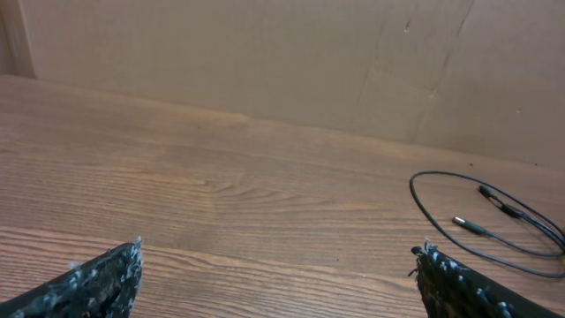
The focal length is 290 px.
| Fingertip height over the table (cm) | 16.7 |
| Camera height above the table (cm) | 24.4 |
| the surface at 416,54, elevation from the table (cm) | 18.1 |
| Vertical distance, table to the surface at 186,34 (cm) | 14.1 |
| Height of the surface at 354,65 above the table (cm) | 13.9 |
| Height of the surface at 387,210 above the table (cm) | 0.0 |
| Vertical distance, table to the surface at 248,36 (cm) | 15.7 |
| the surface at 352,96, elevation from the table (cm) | 7.8 |
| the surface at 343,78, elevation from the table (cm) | 11.0 |
